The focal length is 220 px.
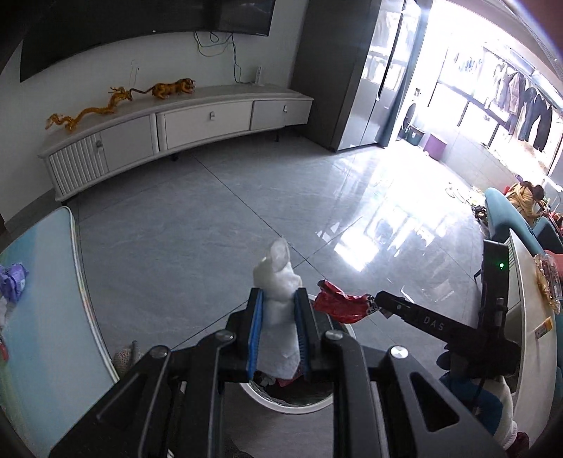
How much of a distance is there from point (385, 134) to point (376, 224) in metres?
1.521

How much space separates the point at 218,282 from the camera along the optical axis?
70.6cm

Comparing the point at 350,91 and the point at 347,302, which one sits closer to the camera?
the point at 347,302

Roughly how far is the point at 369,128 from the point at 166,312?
2021 mm

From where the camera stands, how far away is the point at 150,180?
1006 mm

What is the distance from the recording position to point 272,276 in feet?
0.394

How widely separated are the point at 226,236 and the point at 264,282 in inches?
29.65

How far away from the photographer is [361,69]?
1062 millimetres

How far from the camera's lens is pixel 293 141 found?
1.625 meters

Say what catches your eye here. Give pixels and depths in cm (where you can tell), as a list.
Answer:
- red wrapper [337,304]: 22.1 cm
- round white-rimmed trash bin [299,405]: 30.2 cm
- crumpled white tissue [278,281]: 11.9 cm
- purple wrapper [12,281]
- white TV cabinet [176,127]: 92.4 cm

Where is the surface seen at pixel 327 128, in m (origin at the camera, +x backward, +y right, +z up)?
(-1.516, 0.382, 0.850)

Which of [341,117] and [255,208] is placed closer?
[255,208]

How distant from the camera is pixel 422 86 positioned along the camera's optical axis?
2.170 metres

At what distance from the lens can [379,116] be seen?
64.59 inches

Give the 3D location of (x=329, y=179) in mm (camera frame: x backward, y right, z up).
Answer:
(-1302, 317, 361)

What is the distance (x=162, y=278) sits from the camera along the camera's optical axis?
0.664m

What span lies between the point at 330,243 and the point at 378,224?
37.6cm

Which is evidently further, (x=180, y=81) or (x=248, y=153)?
(x=248, y=153)
